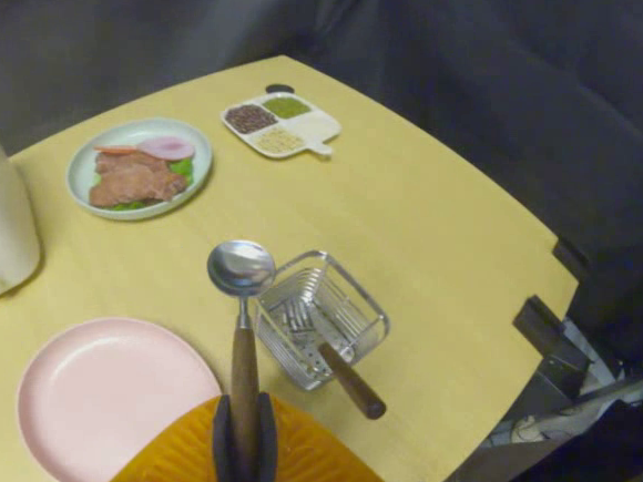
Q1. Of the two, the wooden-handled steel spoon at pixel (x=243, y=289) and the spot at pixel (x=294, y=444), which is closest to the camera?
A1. the spot at pixel (x=294, y=444)

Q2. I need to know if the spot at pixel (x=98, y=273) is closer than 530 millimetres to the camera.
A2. yep

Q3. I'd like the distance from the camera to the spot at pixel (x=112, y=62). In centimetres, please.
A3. roughly 54.5 centimetres

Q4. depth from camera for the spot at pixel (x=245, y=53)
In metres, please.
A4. roughly 0.745 metres

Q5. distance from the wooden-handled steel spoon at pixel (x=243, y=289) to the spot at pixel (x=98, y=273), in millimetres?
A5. roughly 232 millimetres

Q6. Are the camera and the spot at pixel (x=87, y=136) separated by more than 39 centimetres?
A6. yep

